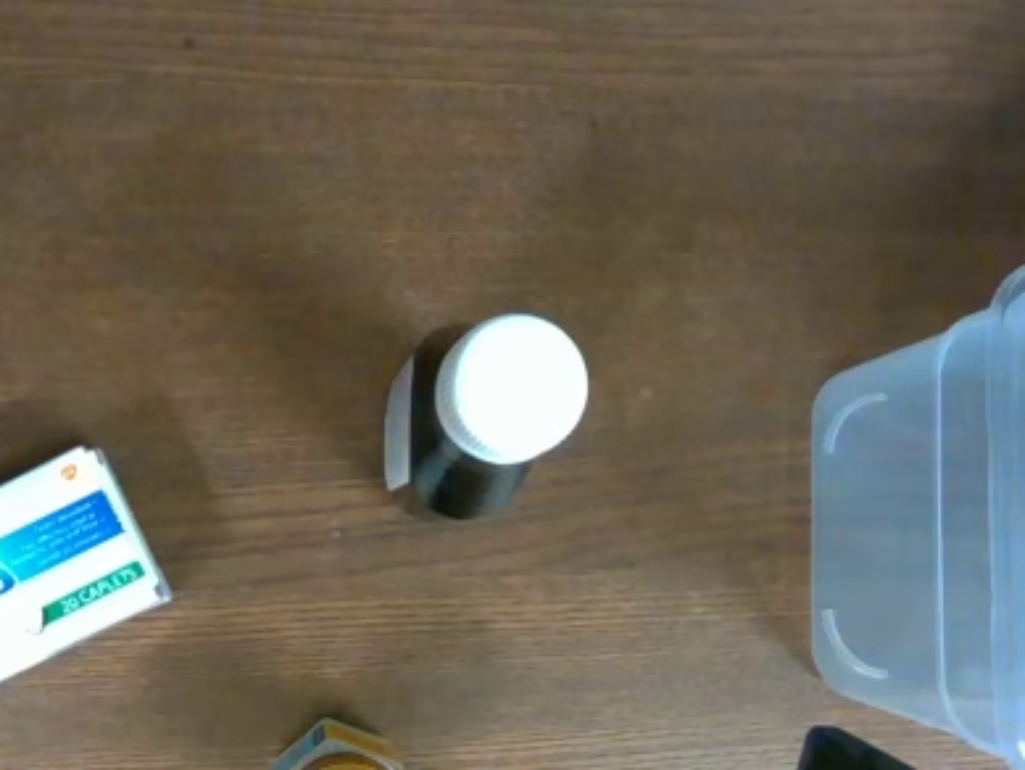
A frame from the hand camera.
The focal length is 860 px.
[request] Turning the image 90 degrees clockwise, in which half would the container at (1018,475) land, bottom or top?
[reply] bottom
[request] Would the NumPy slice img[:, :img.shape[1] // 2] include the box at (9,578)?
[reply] yes
